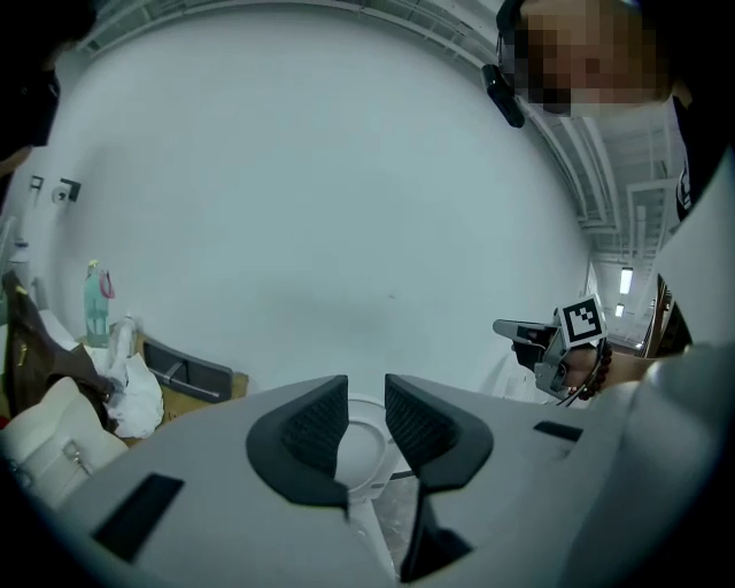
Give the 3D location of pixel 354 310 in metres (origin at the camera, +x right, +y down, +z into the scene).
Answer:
(-0.042, 0.065, 0.572)

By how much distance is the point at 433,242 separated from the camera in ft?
2.073

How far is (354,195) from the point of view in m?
0.538

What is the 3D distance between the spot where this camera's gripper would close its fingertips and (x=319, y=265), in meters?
0.469

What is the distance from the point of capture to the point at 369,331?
0.591 m

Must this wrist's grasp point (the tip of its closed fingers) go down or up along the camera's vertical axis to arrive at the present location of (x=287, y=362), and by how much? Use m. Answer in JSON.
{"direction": "down", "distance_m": 0.184}

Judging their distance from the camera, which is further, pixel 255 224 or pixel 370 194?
pixel 370 194

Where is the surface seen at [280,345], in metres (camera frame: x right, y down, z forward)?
(-0.280, 0.176, 0.518)

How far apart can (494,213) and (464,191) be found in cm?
22.2

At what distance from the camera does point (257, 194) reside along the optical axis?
1.495 feet

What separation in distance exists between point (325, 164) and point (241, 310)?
0.550 m

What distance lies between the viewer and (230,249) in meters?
0.451

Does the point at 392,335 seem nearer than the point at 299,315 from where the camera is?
No

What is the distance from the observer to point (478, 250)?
0.701 m

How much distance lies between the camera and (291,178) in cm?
47.7

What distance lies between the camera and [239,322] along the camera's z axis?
477 mm

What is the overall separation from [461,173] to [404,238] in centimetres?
45.7

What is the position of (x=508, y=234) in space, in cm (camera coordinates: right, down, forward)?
(75.9, -30.3, 76.0)

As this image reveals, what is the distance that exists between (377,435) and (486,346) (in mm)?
720

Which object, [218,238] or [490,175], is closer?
[218,238]

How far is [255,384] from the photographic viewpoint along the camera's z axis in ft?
1.650

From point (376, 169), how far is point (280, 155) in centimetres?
33.2

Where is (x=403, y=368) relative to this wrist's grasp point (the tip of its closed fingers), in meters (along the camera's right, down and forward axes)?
(0.136, 0.250, 0.533)

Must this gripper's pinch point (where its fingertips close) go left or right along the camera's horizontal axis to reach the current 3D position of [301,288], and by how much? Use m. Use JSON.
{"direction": "left", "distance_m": 0.212}

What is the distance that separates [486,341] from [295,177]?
1.089 m
